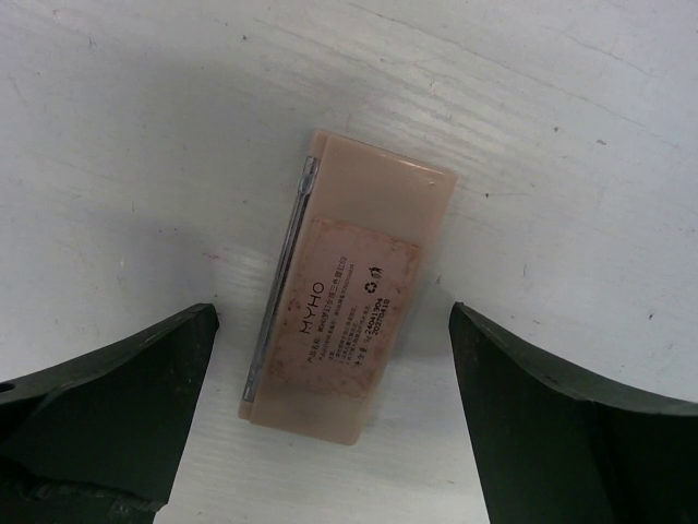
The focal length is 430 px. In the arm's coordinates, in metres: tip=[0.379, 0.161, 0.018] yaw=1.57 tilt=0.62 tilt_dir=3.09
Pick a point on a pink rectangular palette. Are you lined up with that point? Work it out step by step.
Pink rectangular palette: at (344, 289)
Going straight down, the gripper lands at: (331, 316)
Gap right in the picture ≈ 0.004 m
Gap up in the picture ≈ 0.013 m
Picture right, in the arm's axes = (cos(yaw), sin(yaw)) = (cos(1.57), sin(1.57)) = (0.001, 1.000)
Picture up, in the arm's axes = (-sin(yaw), cos(yaw)) = (-1.000, 0.001)
Move = gap right * picture right + gap up * picture up = 0.004 * (0.001, 1.000) + 0.013 * (-1.000, 0.001) = (-0.013, 0.004) m
New position = tip + move = (0.379, 0.161) + (-0.013, 0.004) = (0.366, 0.165) m
Length of the move = sqrt((-0.013)^2 + 0.004^2) = 0.014 m
Lined up (within 0.02 m)? 0.014 < 0.02, so yes
